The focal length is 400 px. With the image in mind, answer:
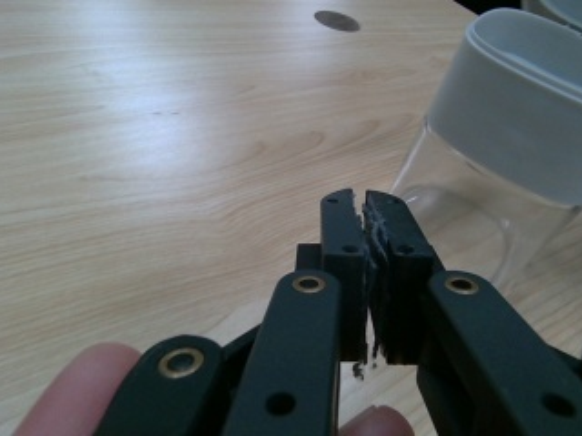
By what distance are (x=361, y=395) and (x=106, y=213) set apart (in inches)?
5.27

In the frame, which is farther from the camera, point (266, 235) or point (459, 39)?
point (459, 39)

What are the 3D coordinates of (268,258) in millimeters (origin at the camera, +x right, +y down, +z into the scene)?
(-10, 19, 181)

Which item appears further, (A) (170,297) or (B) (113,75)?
(B) (113,75)

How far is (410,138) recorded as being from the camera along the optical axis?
27.3 centimetres

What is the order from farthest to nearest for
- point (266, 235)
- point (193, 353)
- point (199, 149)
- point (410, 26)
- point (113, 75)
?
point (410, 26) > point (113, 75) > point (199, 149) > point (266, 235) > point (193, 353)

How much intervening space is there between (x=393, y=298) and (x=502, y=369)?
1.16 inches

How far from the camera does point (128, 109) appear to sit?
0.781 ft

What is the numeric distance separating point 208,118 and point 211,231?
0.091m

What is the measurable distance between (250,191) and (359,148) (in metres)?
0.085

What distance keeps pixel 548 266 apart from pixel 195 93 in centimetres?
23.9

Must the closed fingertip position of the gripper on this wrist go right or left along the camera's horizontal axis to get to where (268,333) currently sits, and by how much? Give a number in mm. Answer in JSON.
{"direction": "left", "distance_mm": 22}

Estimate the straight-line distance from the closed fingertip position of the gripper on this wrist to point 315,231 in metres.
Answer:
0.088

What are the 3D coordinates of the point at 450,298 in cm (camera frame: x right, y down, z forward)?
(2.8, 1.4, 6.7)

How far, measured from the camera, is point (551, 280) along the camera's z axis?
0.665 feet

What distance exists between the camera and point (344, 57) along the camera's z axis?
1.132ft

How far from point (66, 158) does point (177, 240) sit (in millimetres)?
76

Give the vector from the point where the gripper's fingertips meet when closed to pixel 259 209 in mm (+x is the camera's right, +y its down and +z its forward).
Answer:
(-34, -6, 91)

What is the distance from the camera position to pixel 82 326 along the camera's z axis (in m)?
0.147

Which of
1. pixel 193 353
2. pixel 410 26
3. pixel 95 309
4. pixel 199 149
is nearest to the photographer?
pixel 193 353

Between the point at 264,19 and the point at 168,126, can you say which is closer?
the point at 168,126

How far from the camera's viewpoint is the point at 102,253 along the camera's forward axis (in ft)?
0.555

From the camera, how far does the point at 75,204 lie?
184mm

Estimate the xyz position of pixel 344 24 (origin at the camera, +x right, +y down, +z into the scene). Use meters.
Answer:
(0.055, -0.199, 0.400)

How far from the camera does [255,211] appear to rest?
20.0 centimetres

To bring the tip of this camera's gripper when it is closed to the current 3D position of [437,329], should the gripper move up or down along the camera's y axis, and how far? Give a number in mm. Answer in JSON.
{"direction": "down", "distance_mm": 17}

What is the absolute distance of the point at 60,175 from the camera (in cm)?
19.5
